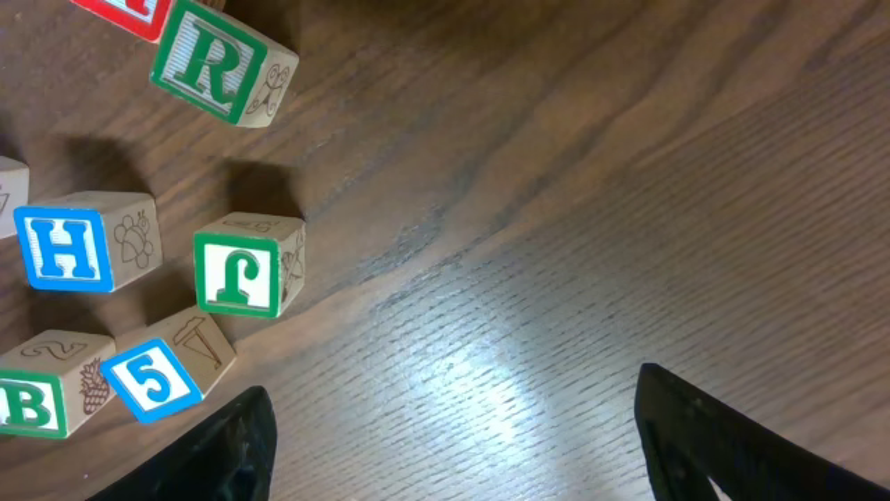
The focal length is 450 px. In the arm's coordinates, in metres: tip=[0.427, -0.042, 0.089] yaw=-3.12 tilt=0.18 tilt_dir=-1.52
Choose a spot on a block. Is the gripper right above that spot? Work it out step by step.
Block: at (88, 231)
Going straight down, the gripper lands at: (443, 274)
Error right in the image ~ -0.120 m
Error up in the image ~ 0.025 m
Image right, in the arm's axes = (cos(yaw), sin(yaw)) = (cos(-3.12), sin(-3.12)) = (-1.000, -0.022)
Image up, in the arm's axes = (-sin(yaw), cos(yaw)) = (0.022, -1.000)
Move = error right * image right + error up * image up = -0.120 * (-1.000, -0.022) + 0.025 * (0.022, -1.000) = (0.121, -0.022) m
New position = tip + move = (0.427, -0.042) + (0.121, -0.022) = (0.548, -0.064) m
Length of the move = sqrt(0.121**2 + (-0.022)**2) = 0.123 m
Lined up (within 0.02 m)? 0.123 >= 0.02, so no
